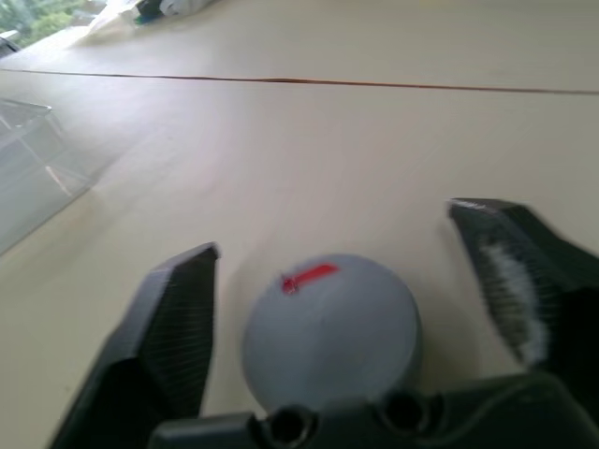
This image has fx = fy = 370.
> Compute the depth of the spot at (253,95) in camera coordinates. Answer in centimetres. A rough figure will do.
roughly 24 centimetres
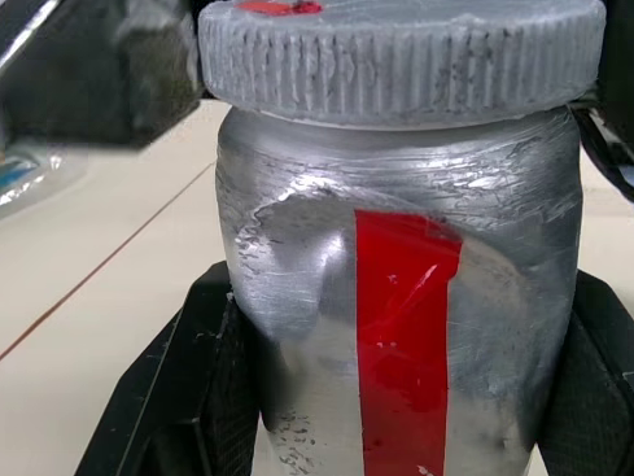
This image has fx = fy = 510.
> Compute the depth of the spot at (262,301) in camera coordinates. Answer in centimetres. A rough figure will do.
roughly 7 centimetres
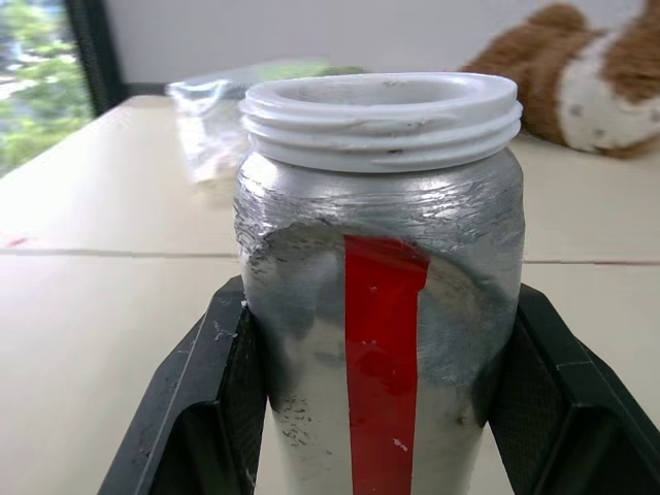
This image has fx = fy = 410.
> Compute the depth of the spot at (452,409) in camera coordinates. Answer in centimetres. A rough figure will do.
roughly 7 centimetres
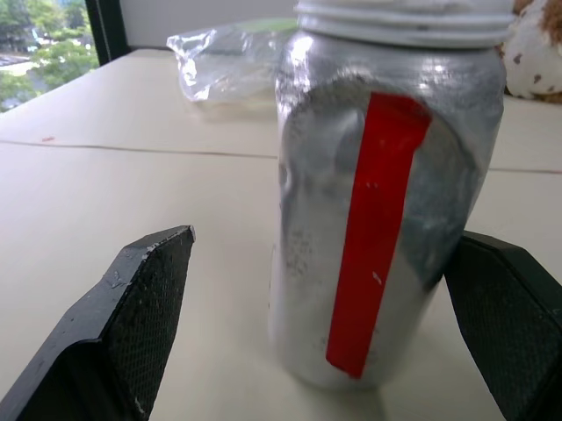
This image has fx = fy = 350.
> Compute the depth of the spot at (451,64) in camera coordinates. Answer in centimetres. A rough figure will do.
roughly 6 centimetres
